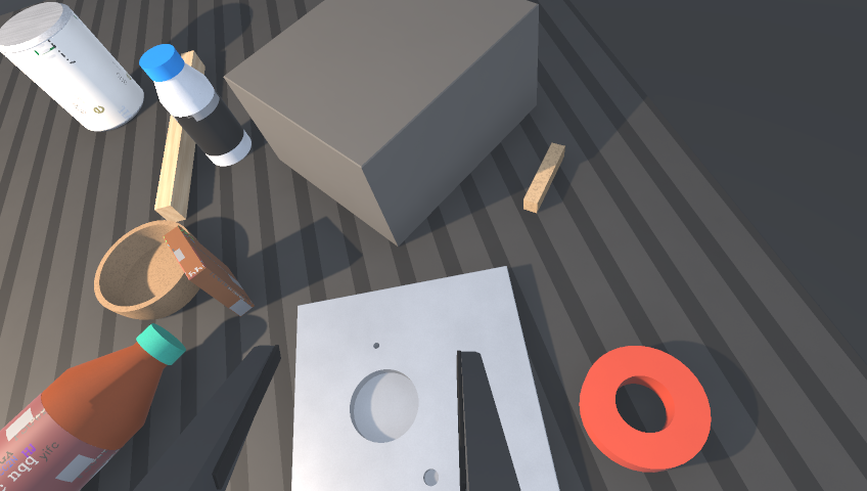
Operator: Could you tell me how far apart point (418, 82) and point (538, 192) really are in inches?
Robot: 5
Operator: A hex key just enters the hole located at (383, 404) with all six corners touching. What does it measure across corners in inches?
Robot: 2
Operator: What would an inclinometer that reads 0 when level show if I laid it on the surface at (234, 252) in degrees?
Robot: 0
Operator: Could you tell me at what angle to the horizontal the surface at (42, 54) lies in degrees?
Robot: 90
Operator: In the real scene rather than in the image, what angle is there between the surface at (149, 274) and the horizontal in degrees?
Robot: 0
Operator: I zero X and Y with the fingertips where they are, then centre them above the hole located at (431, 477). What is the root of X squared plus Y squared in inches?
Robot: 1
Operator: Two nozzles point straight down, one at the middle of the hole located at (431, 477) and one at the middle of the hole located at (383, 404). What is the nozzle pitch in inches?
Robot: 2
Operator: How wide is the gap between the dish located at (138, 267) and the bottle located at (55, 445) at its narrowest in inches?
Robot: 1
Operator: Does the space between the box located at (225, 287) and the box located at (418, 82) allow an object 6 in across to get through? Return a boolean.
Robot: False
